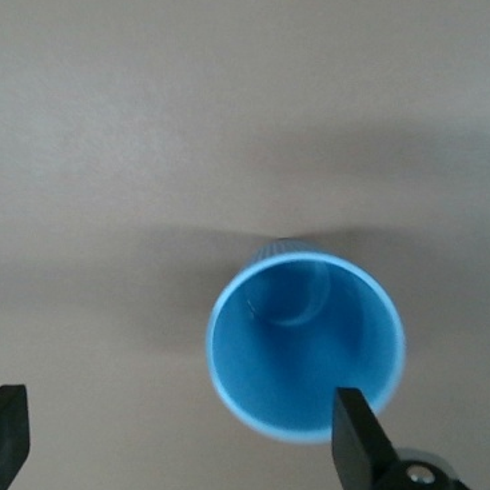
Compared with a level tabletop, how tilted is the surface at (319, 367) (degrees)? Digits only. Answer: 84
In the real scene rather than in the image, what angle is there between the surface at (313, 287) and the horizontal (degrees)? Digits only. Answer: 2
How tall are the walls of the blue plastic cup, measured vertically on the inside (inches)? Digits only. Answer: 4.1
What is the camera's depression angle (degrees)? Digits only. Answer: 79
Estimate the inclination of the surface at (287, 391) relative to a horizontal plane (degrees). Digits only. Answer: 87
